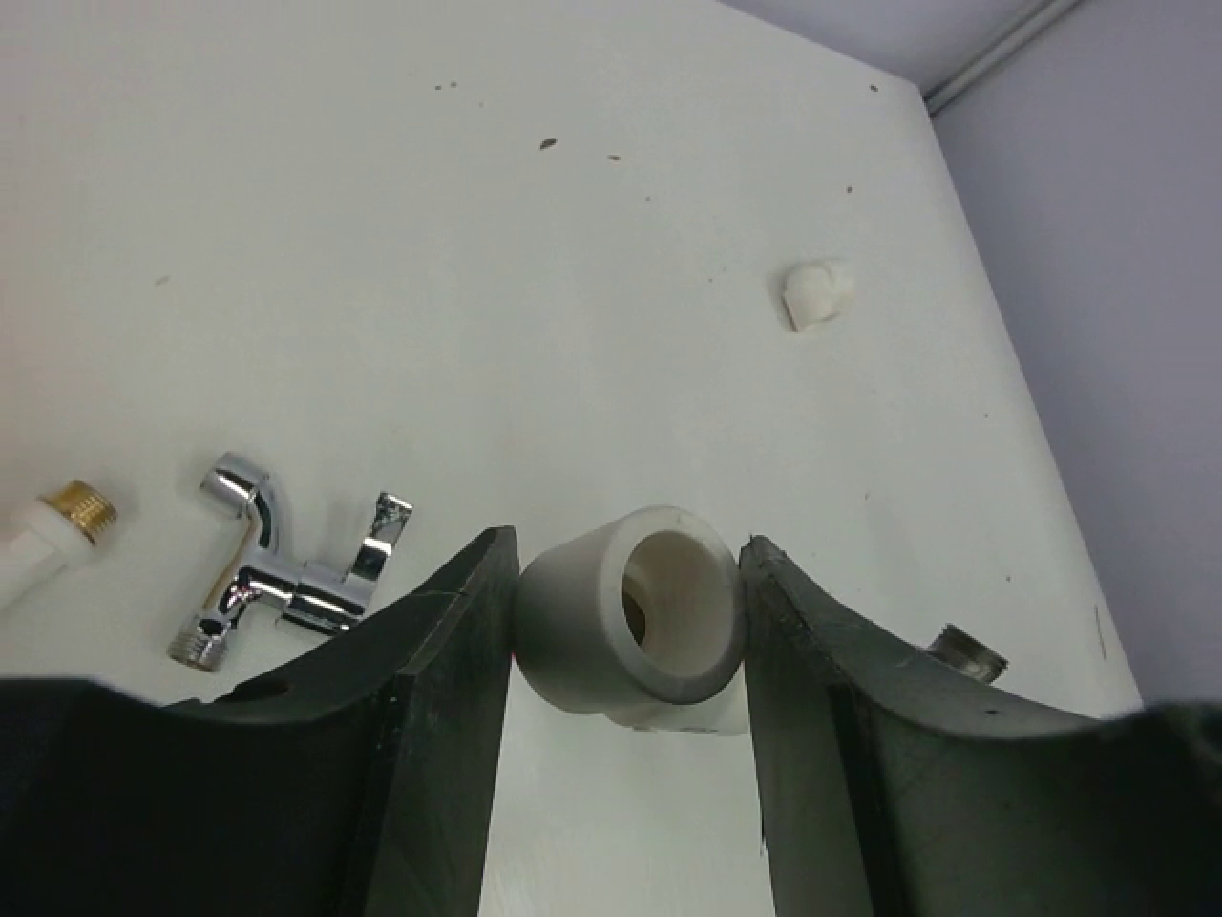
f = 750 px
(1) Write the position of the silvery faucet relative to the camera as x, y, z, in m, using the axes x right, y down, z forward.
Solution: (-0.117, 0.056, 0.294)
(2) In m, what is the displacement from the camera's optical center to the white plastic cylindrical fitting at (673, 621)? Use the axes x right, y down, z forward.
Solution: (0.010, 0.030, 0.137)
